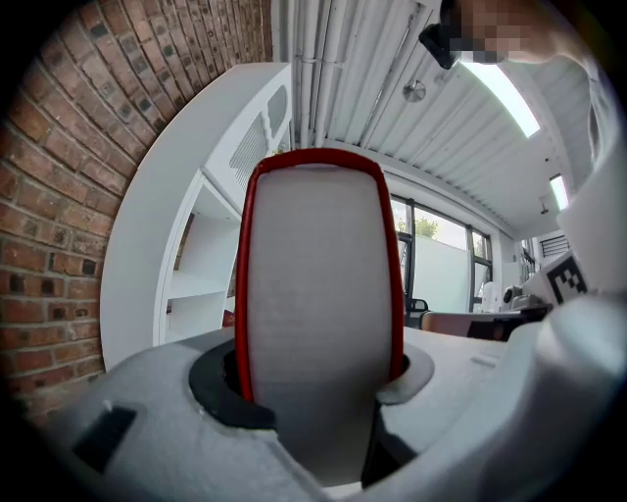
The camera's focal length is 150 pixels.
i need the depth for the spot at pixel <206, 234>
Reply in plain English.
I'd estimate 48.5 centimeters.
i need the depth for the spot at pixel <207, 213>
Reply in plain English.
I'd estimate 45.0 centimeters.
i need the depth for the spot at pixel <363, 124>
Reply in plain English.
I'd estimate 147.3 centimeters.
i need the depth for the spot at pixel <209, 131>
Reply in plain English.
I'd estimate 25.1 centimeters.
i need the depth for the spot at pixel <205, 273>
Reply in plain English.
I'd estimate 46.0 centimeters.
i need the depth for the spot at pixel <433, 172>
Reply in plain English.
I'd estimate 180.7 centimeters.
How far apart, point to point, are the spot at pixel <207, 213> and the spot at pixel <363, 124>? Reply in plain English.
Close to 201.5 centimeters.
Is the camera more than 90 centimeters away from the spot at pixel <419, 174>?
yep
